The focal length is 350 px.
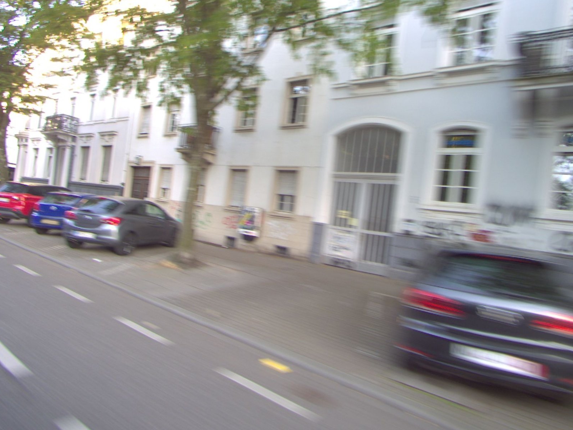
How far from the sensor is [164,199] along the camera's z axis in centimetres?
1710

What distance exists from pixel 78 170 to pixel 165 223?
1580cm

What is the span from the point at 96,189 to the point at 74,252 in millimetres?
13862

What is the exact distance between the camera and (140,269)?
780 centimetres

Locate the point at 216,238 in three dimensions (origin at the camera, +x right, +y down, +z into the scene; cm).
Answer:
(-288, 95, 1467)

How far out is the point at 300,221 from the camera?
1212 cm

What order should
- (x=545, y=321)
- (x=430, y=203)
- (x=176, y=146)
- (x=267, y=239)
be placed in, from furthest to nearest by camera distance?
(x=176, y=146) > (x=267, y=239) > (x=430, y=203) > (x=545, y=321)

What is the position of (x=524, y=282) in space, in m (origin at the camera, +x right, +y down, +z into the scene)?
(2.21, 0.61, 3.22)

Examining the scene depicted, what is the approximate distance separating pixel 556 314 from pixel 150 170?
728 inches

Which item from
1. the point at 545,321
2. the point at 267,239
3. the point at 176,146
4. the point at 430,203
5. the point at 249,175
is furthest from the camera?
the point at 176,146

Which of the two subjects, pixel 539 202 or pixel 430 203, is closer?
pixel 539 202

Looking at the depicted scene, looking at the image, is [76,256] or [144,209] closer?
[76,256]

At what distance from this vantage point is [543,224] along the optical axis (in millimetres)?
8013

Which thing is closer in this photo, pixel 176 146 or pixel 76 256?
pixel 76 256

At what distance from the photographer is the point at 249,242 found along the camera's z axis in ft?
44.4

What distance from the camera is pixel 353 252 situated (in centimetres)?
1114

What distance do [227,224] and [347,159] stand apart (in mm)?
5410

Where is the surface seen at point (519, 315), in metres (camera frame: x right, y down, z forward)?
(2.09, 0.87, 3.10)

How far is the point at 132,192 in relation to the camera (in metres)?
19.6

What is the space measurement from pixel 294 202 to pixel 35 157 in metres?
25.7

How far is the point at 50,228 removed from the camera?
11.3 m

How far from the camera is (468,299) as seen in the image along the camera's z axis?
3248 millimetres

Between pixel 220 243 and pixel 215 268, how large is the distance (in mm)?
6170
